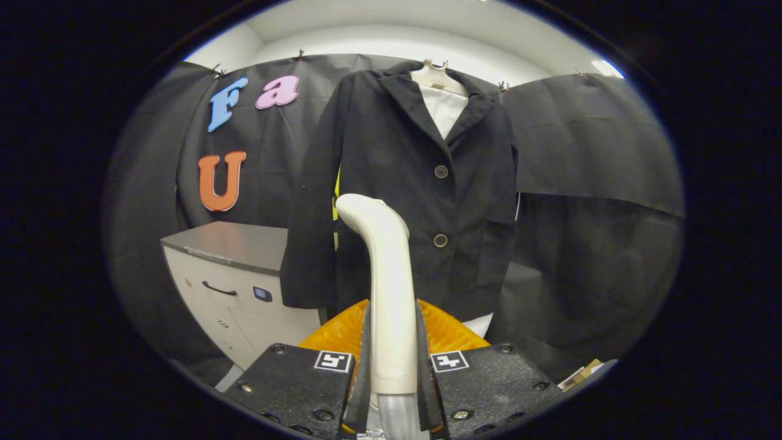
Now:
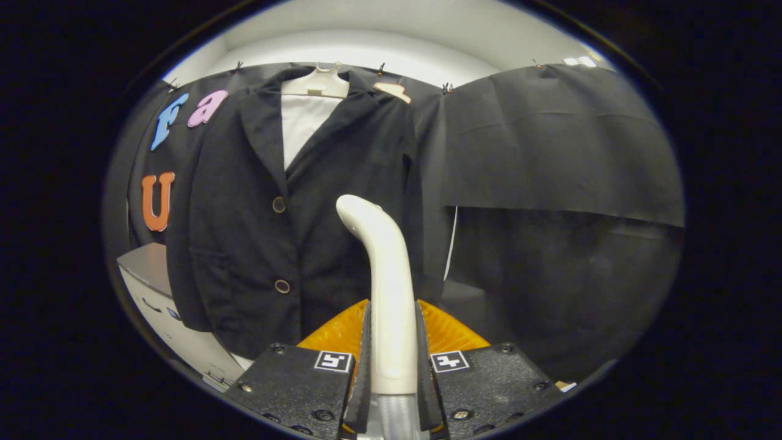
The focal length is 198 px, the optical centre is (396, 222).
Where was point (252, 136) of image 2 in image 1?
[410, 113]
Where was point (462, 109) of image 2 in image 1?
[521, 107]
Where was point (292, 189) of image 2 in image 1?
[454, 159]
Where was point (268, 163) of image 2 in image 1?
[433, 137]
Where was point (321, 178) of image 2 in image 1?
[468, 156]
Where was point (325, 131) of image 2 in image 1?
[467, 121]
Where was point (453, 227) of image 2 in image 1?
[516, 212]
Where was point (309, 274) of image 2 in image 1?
[462, 229]
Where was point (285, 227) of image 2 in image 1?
[447, 189]
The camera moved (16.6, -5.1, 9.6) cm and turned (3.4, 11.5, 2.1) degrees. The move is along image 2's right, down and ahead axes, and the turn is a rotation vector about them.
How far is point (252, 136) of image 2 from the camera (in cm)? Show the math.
Same point in image 1: (410, 113)
Lens distortion: too large to triangulate
Depth ≈ 20.1 cm
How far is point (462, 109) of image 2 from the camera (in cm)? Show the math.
Same point in image 1: (521, 107)
Lens distortion: too large to triangulate
Depth ≈ 73.0 cm
